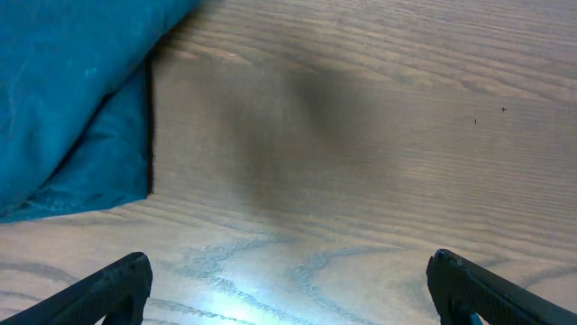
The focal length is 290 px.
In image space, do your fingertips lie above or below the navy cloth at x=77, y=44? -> Below
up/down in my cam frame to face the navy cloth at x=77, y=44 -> Up
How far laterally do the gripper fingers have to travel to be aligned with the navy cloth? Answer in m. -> Left: 0.169 m
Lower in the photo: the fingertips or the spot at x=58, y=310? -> The spot at x=58, y=310
